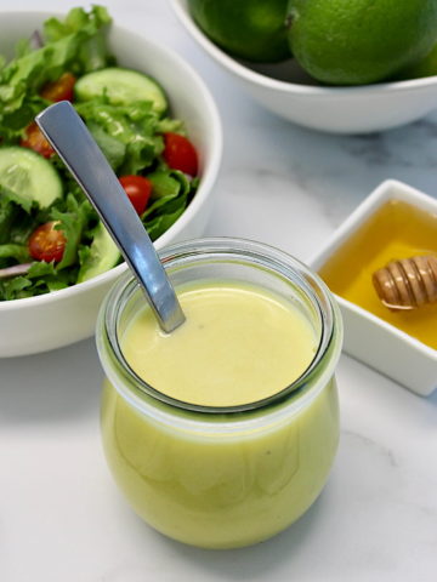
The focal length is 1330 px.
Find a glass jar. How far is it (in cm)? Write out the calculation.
Pixel: (221, 443)
Opposite edges: (206, 547), (243, 241)
Size in pixels = sqrt((243 - 206)^2 + (547 - 241)^2) = 308 px
Physical size ≈ 9.4 cm
Depth = focal length * physical size / size in pixels = 1330 * 9.4 / 308 = 40.6 cm
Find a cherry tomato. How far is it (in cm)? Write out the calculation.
Pixel: (180, 154)
Opposite edges: (165, 133), (194, 175)
Size in pixels = sqrt((194 - 165)^2 + (175 - 133)^2) = 51 px
Physical size ≈ 2.0 cm
Depth = focal length * physical size / size in pixels = 1330 * 2.0 / 51 = 52.2 cm
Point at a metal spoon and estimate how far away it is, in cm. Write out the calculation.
Pixel: (112, 207)
Opposite edges: (51, 106), (180, 324)
Size in pixels = sqrt((180 - 51)^2 + (324 - 106)^2) = 253 px
Physical size ≈ 7.8 cm
Depth = focal length * physical size / size in pixels = 1330 * 7.8 / 253 = 41.0 cm
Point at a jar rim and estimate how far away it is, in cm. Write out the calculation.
Pixel: (255, 258)
Opposite edges: (100, 321), (338, 309)
Size in pixels = sqrt((338 - 100)^2 + (321 - 309)^2) = 238 px
Physical size ≈ 7.5 cm
Depth = focal length * physical size / size in pixels = 1330 * 7.5 / 238 = 41.9 cm
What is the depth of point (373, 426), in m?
0.472
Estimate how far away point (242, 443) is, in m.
0.392
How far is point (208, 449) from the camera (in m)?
0.393
